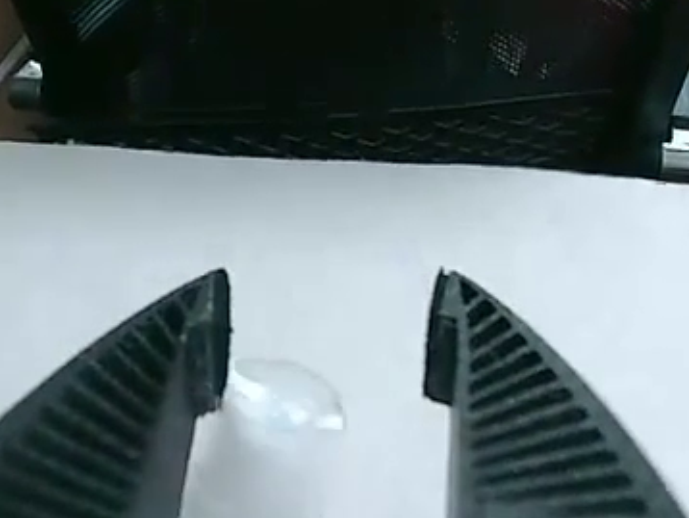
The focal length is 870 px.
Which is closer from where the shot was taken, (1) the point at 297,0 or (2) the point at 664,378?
(2) the point at 664,378

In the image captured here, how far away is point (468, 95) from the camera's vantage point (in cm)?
57.4

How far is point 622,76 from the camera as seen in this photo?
21.89 inches

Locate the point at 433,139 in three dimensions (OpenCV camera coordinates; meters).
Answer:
(0.061, -0.082, 0.598)

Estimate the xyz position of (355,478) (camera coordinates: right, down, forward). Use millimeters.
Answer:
(3, 73, 301)

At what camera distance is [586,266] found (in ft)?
1.207

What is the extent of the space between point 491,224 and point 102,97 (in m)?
0.331

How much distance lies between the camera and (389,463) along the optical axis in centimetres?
30.5

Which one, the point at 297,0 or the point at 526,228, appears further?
the point at 297,0

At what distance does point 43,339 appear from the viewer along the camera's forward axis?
0.337 metres

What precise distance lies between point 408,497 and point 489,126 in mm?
349

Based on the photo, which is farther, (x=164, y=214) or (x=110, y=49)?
(x=110, y=49)

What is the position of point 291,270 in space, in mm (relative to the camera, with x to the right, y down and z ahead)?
(-22, 5, 364)

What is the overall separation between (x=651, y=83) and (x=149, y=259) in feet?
1.137

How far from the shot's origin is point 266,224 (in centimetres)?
38.0

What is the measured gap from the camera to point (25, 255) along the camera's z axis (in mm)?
368

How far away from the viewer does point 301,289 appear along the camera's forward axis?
0.357 m

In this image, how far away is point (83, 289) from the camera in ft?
1.158

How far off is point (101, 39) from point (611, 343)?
38.3 cm

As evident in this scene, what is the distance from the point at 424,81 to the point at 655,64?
0.139m

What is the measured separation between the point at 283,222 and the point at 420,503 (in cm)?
13.7
